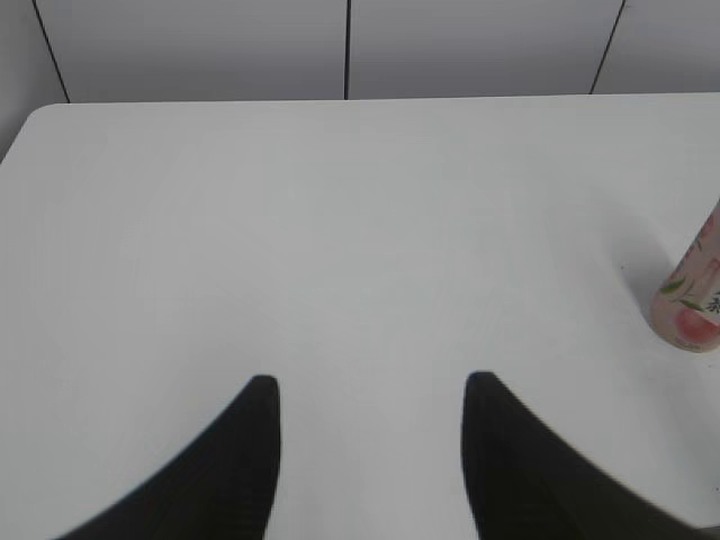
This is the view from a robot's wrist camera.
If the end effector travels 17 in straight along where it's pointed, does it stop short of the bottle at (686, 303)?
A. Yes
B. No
B
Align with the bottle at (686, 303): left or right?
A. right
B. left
A
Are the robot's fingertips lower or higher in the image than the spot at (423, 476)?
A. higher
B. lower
A
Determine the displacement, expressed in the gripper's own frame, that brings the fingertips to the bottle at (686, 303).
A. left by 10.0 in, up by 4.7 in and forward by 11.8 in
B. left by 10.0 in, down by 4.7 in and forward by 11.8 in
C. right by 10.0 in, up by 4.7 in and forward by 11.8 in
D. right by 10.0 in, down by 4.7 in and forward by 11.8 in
D
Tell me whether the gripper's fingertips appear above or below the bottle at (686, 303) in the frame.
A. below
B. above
A
